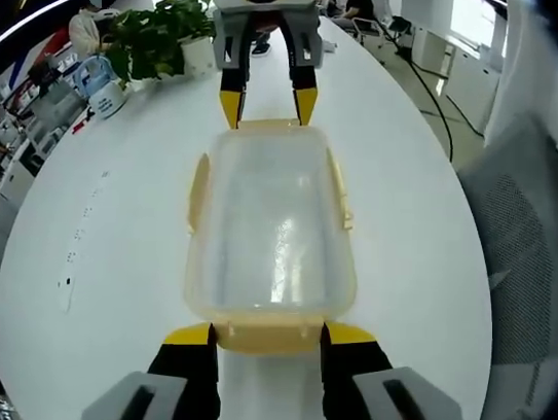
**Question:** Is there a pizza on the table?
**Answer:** No, there is no pizza on the table.

**Question:** Camera distance of the spot at (183, 319)? Use inches. Roughly is fine.
**Answer:** About 7 in.

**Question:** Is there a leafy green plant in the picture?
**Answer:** Yes, near the top left.

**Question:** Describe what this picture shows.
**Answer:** Black grippers with yellow tips are at opposite ends of a translucent plastic container on a white table, with a green plant and an office-like room in the background.

